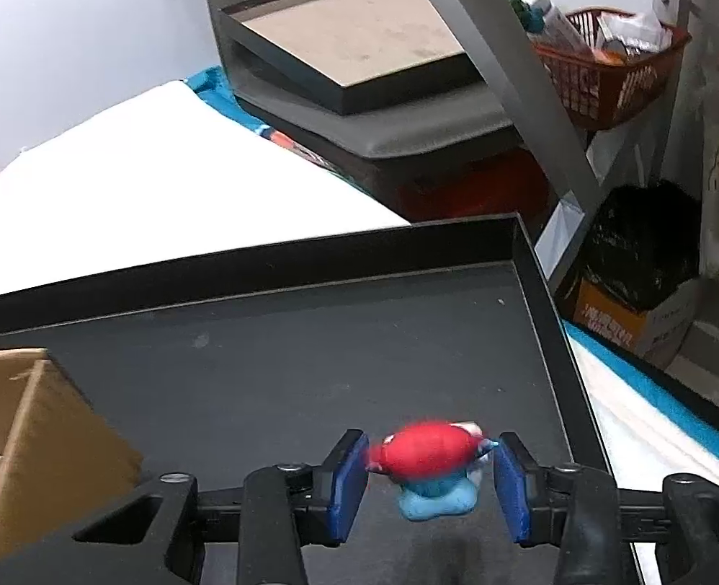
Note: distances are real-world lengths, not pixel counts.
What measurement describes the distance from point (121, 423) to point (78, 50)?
1.45 metres

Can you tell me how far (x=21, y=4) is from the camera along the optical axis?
3.623 feet

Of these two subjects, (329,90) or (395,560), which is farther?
(329,90)

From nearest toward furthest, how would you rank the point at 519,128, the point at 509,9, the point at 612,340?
the point at 509,9 → the point at 519,128 → the point at 612,340

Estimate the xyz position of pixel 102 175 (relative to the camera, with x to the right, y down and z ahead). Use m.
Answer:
(-0.264, -0.119, 0.495)

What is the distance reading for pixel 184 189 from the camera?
0.44 metres

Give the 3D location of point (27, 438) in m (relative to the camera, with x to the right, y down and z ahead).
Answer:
(-0.118, 0.048, 0.157)

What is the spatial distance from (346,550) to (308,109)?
483mm

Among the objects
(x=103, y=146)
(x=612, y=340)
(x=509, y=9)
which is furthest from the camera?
(x=612, y=340)

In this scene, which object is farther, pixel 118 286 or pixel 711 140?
pixel 711 140

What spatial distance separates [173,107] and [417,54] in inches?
11.98

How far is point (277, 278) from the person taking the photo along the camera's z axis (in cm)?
30.4

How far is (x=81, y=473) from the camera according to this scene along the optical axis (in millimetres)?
183

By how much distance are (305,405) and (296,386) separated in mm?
13

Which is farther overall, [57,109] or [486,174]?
[57,109]

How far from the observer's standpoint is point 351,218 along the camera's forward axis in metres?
0.36

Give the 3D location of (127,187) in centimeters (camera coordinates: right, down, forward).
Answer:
(-21.8, -9.7, 46.2)

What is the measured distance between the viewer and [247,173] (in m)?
0.43

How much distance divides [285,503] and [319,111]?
52.9cm

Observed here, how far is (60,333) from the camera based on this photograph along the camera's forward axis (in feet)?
1.04

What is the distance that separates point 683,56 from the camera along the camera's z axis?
489 mm

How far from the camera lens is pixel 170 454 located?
24.3cm

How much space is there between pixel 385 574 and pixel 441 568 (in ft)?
0.07
